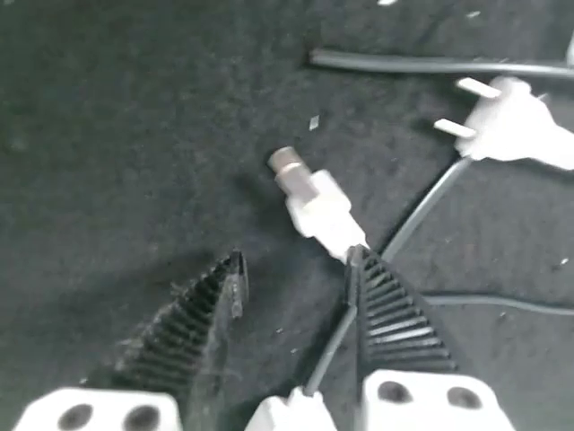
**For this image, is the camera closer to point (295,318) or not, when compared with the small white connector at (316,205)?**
no

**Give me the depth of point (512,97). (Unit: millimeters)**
approx. 117 mm

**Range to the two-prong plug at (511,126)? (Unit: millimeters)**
approx. 120 mm

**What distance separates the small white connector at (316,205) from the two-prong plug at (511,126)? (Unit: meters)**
approx. 0.062 m

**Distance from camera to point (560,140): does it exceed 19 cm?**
no

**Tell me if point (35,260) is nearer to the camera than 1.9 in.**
no

